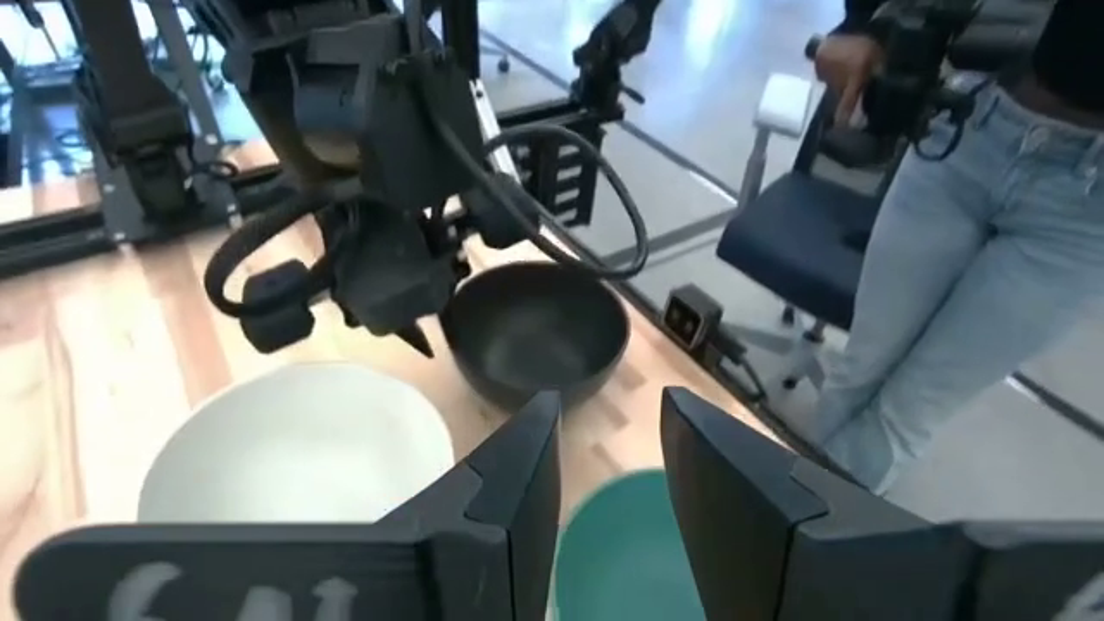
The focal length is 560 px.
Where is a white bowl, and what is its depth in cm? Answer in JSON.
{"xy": [316, 442], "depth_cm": 34.7}
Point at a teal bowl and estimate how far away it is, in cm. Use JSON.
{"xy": [623, 566], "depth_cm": 37.0}
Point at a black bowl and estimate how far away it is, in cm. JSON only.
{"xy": [535, 319], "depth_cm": 51.6}
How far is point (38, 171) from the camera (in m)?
1.90
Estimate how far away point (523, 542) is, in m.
0.06
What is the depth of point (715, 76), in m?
3.45
